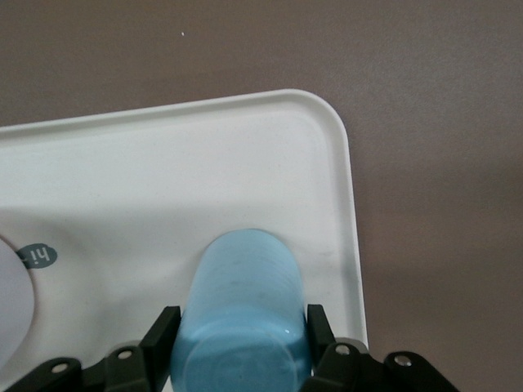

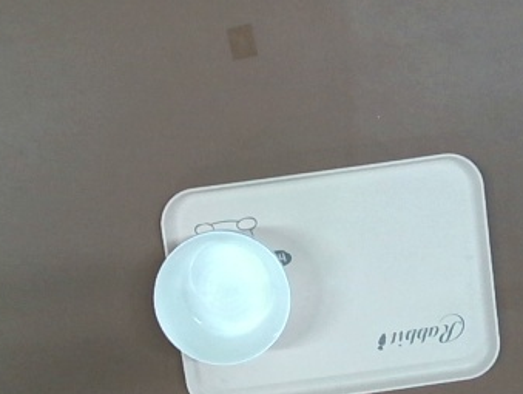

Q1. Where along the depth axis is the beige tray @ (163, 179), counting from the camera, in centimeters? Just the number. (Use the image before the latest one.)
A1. 19.4

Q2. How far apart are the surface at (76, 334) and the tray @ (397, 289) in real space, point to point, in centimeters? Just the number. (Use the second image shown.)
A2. 31.5

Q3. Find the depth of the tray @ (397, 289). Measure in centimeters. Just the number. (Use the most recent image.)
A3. 57.2

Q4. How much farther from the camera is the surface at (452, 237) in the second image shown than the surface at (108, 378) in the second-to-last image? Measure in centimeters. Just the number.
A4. 46.8

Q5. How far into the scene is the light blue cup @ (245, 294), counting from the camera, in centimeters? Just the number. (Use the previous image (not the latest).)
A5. 13.3

